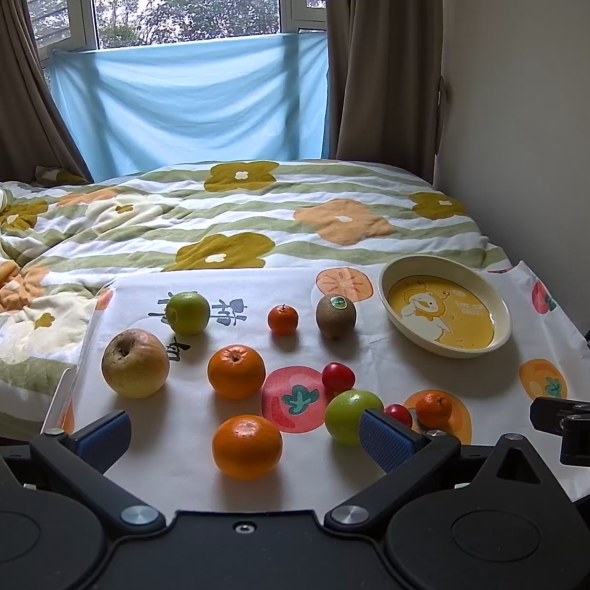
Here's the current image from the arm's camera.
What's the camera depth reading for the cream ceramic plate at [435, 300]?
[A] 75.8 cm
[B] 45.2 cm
B

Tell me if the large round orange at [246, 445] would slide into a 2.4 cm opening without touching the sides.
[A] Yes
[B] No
B

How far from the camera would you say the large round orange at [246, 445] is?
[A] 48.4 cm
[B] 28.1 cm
B

